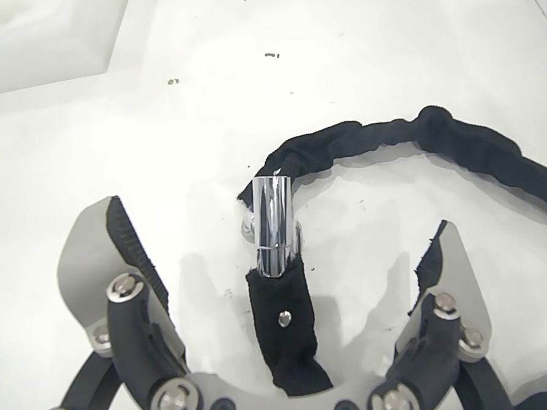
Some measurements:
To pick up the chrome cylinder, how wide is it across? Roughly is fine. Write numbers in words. Two centimetres.
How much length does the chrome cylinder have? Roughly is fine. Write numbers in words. Five centimetres.
